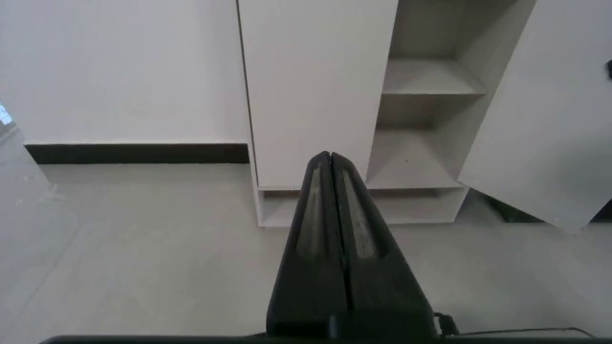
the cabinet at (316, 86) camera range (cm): 40.6
